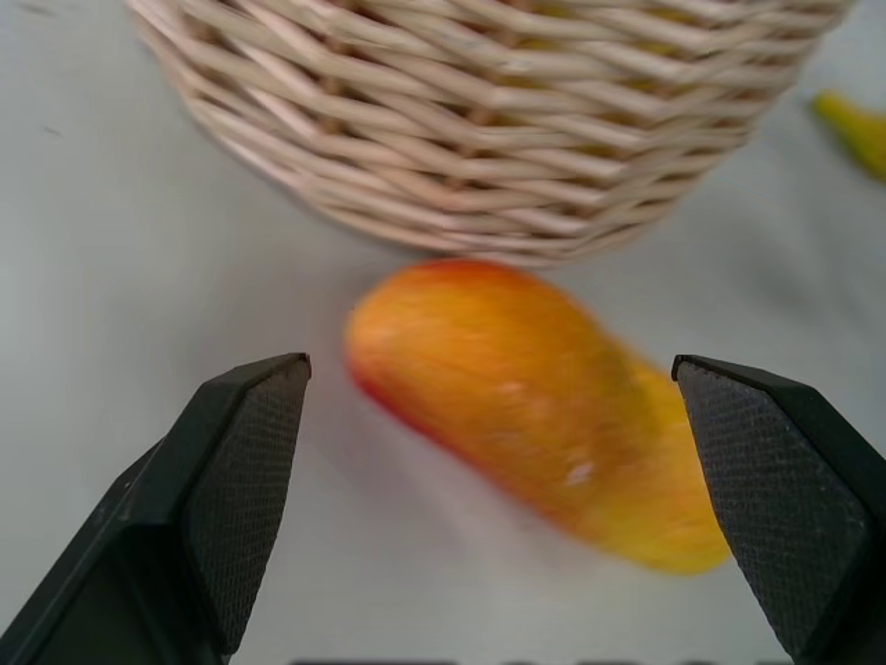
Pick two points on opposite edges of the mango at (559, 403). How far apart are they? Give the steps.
Physical size ≈ 4.5 cm
Opposite edges: (501, 488), (607, 335)
Size in the image = √((607 - 501)² + (488 - 335)²) = 186 px
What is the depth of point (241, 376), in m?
0.082
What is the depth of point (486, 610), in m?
0.130
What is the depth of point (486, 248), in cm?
15.7
